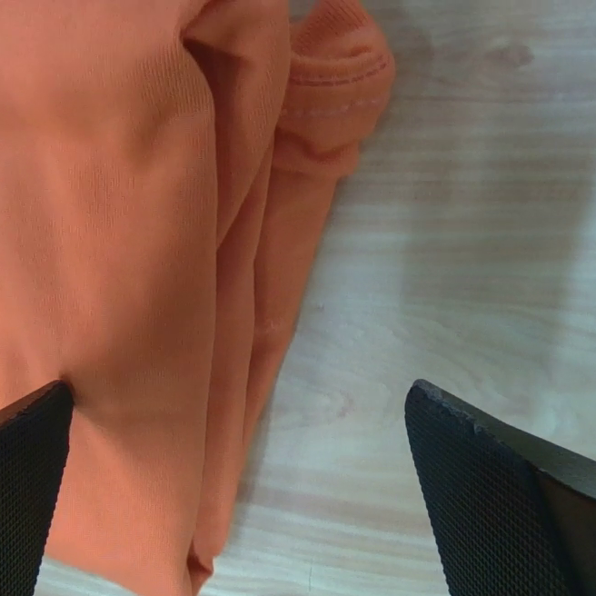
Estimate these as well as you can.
Compared with the fingertips, the orange cloth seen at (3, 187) sits off to the side by 5.7 cm left.
The camera is separated from the orange cloth by 13.8 cm.
